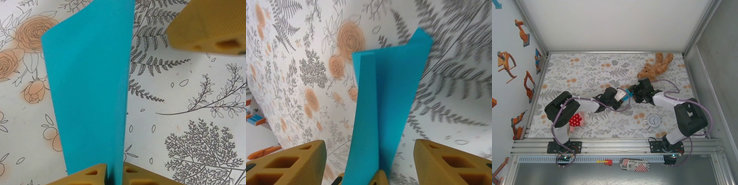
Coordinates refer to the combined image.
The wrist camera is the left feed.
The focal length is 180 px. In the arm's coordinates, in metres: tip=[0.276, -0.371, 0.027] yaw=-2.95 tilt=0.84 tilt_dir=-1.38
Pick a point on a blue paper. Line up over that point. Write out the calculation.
Blue paper: pixel (90, 78)
Where the gripper would land: (111, 171)
Offset right in the image ~ -0.013 m
Offset up in the image ~ 0.060 m
Image right, in the arm's axes = (cos(yaw), sin(yaw)) = (cos(-2.95), sin(-2.95)) = (-0.982, -0.190)
Image up, in the arm's axes = (-sin(yaw), cos(yaw)) = (0.190, -0.982)
Move = offset right * image right + offset up * image up = -0.013 * (-0.982, -0.190) + 0.060 * (0.190, -0.982) = (0.024, -0.056) m
New position = tip + move = (0.276, -0.371) + (0.024, -0.056) = (0.300, -0.427) m
Length of the move = sqrt(0.024**2 + (-0.056)**2) = 0.061 m
Lined up to begin with (within 0.02 m)? 0.061 >= 0.02, so no
